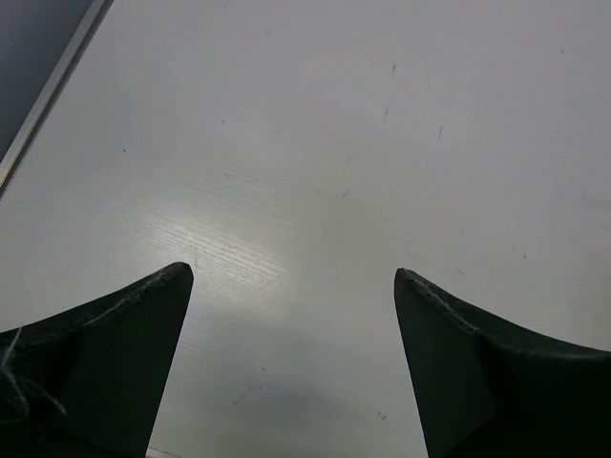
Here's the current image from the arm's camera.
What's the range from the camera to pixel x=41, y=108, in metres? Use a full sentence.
The camera sees pixel x=41, y=108 at a depth of 0.354 metres.

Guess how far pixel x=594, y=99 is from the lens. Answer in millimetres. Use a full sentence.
The distance from the camera to pixel x=594, y=99 is 445 millimetres.

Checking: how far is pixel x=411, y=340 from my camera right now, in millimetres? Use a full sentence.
In camera coordinates, pixel x=411, y=340 has a depth of 124 millimetres.

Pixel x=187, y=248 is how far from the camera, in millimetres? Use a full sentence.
The estimated depth of pixel x=187, y=248 from the camera is 344 millimetres.

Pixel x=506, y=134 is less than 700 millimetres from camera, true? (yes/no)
yes

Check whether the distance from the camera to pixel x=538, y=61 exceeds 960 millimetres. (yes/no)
no

